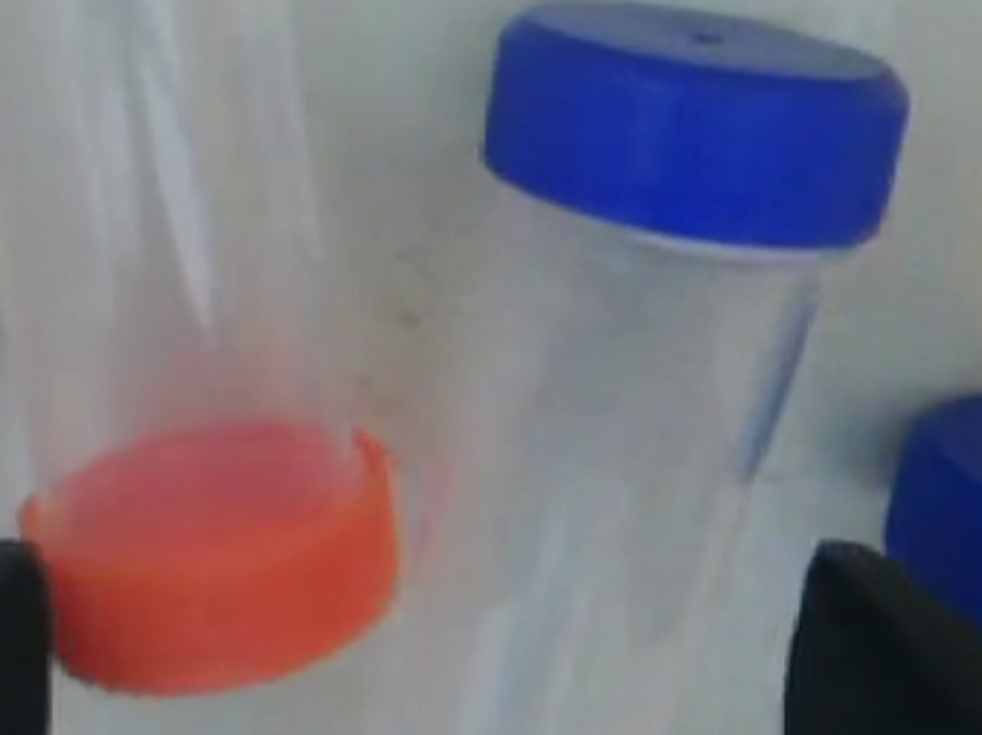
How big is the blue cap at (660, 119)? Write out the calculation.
True size ≈ 3.6 cm
Edge pixels: (495, 92), (896, 159)
Size in pixels = √((896 - 495)² + (159 - 92)²) = 407 px
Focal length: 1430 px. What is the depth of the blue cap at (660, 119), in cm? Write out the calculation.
Distance = focal length · true size / size in pixels = 1430 · 3.6 / 407 = 12.6 cm
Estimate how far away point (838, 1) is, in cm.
13.8
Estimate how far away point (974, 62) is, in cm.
13.9
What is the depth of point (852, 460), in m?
0.15
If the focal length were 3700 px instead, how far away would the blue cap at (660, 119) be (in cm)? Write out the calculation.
Distance = focal length · true size / size in pixels = 3700 · 3.6 / 407 = 32.7 cm
